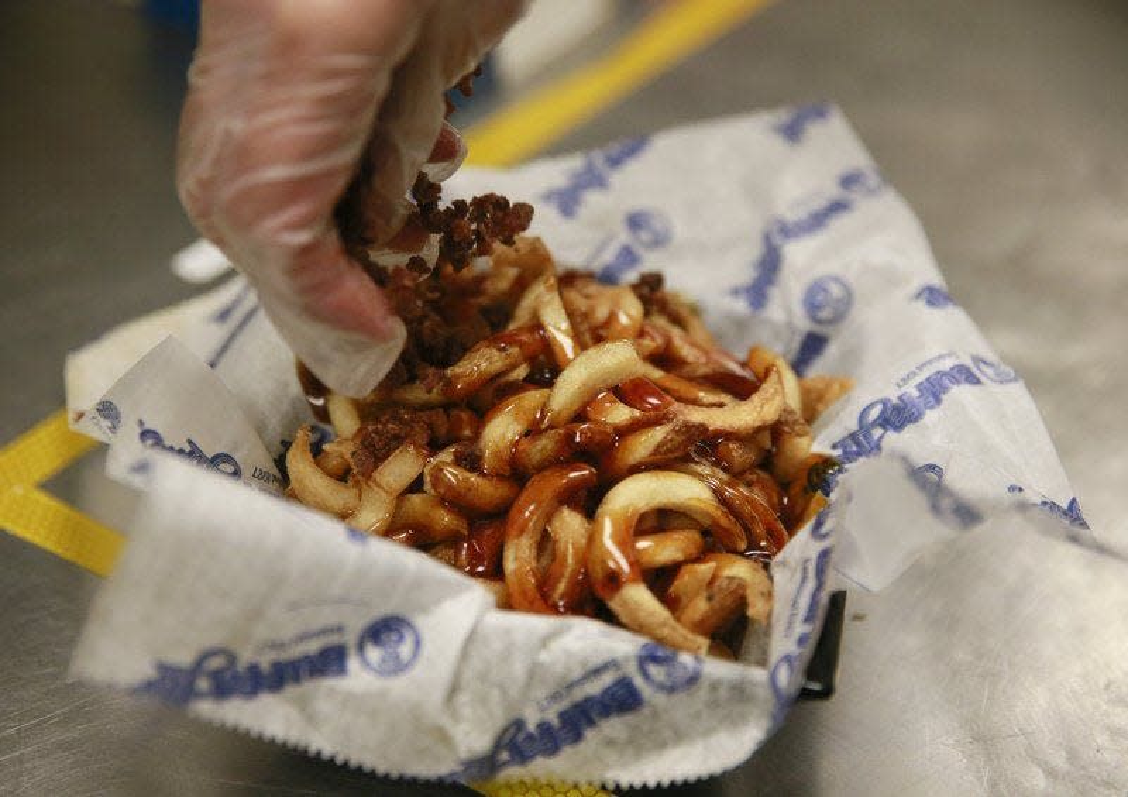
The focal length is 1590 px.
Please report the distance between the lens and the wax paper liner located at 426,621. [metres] 0.430
